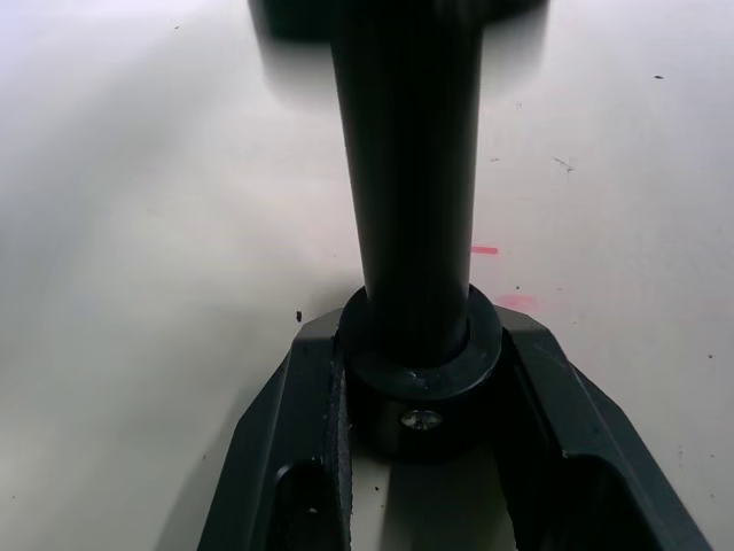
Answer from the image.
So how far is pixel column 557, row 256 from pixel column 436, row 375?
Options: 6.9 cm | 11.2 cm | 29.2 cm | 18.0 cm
6.9 cm
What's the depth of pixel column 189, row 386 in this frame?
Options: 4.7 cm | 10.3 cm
10.3 cm
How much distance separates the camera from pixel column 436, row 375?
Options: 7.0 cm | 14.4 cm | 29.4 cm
7.0 cm
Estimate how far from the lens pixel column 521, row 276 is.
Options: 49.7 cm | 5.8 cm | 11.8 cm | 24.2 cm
11.8 cm
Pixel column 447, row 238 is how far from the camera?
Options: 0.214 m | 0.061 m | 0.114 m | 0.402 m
0.061 m
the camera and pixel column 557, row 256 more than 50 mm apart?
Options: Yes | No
Yes
